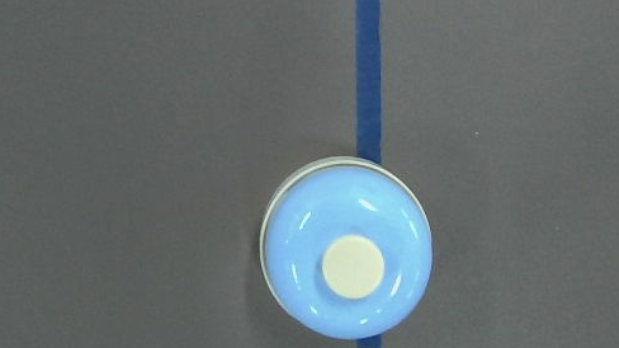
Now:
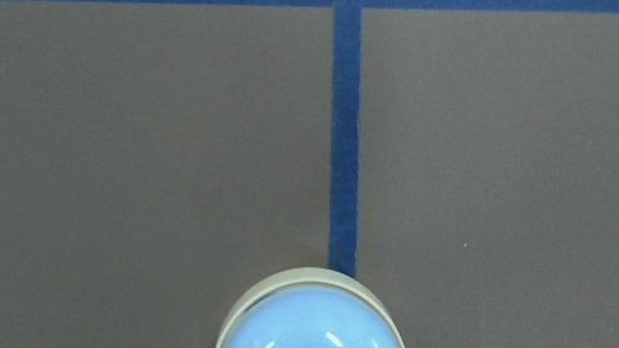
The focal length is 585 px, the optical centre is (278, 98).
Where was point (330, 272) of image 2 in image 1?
[359, 159]
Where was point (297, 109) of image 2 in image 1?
[325, 20]
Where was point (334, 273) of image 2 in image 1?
[363, 159]
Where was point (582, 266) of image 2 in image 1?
[580, 148]
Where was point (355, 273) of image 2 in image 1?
[381, 160]
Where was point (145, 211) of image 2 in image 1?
[195, 113]
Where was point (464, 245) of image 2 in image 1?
[476, 134]
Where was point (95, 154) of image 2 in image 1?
[149, 64]
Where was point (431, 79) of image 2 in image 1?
out of view
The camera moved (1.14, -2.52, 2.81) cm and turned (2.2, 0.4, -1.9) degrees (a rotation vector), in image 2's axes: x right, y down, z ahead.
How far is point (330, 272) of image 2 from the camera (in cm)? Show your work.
Same point in image 1: (359, 159)
Lens distortion: small
Corrected for the turn = (359, 159) rotated by (-2.2, -0.4, 1.9) degrees = (353, 184)
Disparity in y = 184 - 272 = -88 px
Pixels from centre = 184 - 98 = 86 px
Depth = (focal length × move down - pixels from centre × move ahead) / disparity = (585 × (-2.52) - 86 × 2.81) / (-88) = (-1474.2 - 241.66) / (-88) = -1715.86 / (-88) = 19.5 cm
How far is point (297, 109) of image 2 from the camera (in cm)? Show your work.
Same point in image 1: (325, 20)
Lens distortion: small
Corrected for the turn = (325, 20) rotated by (-2.2, -0.4, 1.9) degrees = (323, 44)
Disparity in y = 44 - 109 = -65 px
Pixels from centre = 44 - 98 = -54 px
Depth = (focal length × move down - pixels from centre × move ahead) / disparity = (585 × (-2.52) - (-54) × 2.81) / (-65) = (-1474.2 - (-151.74)) / (-65) = -1322.46 / (-65) = 20.3 cm
